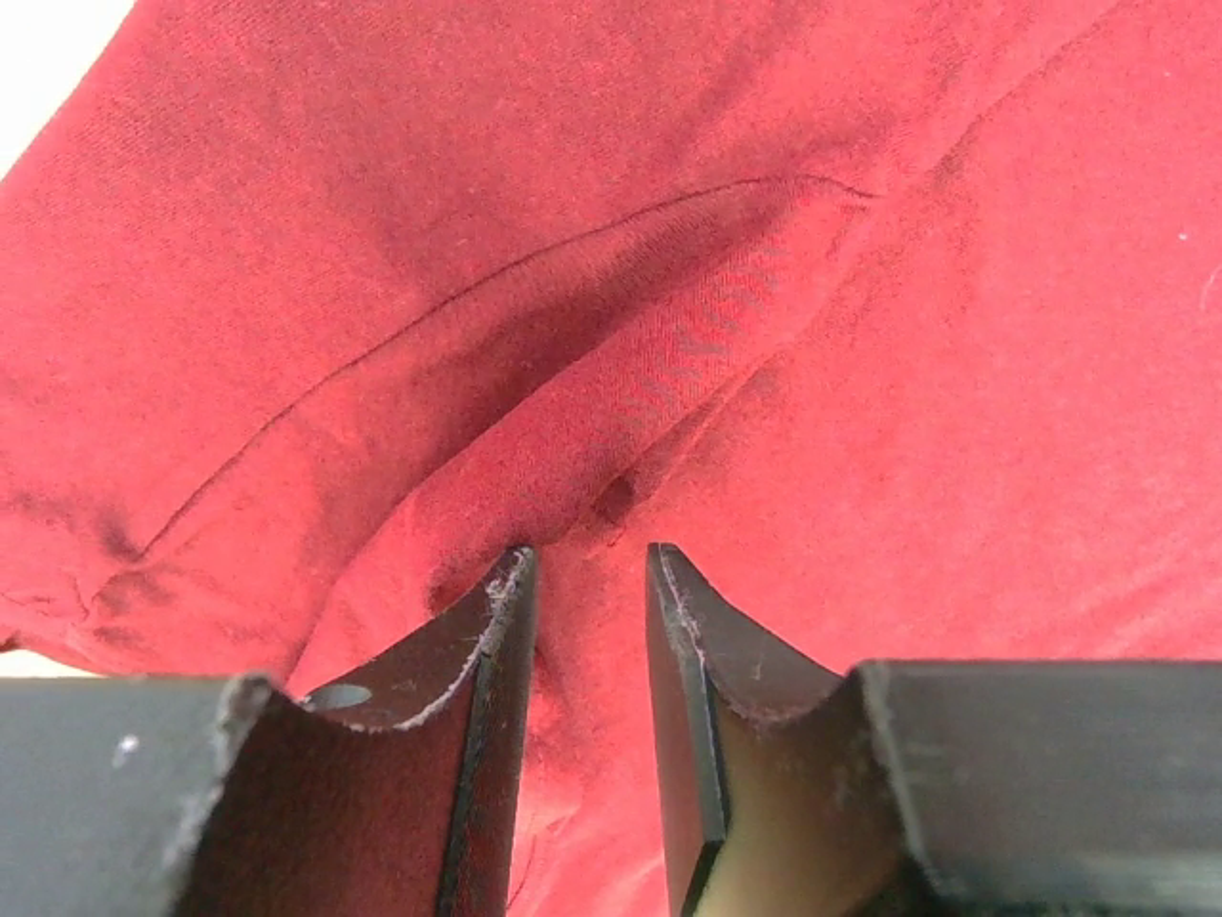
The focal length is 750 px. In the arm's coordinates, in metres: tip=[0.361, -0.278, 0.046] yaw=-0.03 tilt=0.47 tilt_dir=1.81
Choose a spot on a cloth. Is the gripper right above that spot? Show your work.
Cloth: at (829, 297)
Where the gripper would land: (610, 498)
Offset right in the image ≈ 0.043 m
Offset up in the image ≈ 0.046 m
Image right, in the arm's axes = (cos(yaw), sin(yaw)) = (cos(-0.03), sin(-0.03)) = (1.000, -0.030)
Image up, in the arm's axes = (-sin(yaw), cos(yaw)) = (0.030, 1.000)
Move = offset right × image right + offset up × image up = 0.043 × (1.000, -0.030) + 0.046 × (0.030, 1.000) = (0.044, 0.045) m
Target = tip + move = (0.361, -0.278) + (0.044, 0.045) = (0.405, -0.233) m
Length of the move = √(0.044² + 0.045²) = 0.063 m
Lined up (within 0.02 m)? 0.063 ≥ 0.02, so no
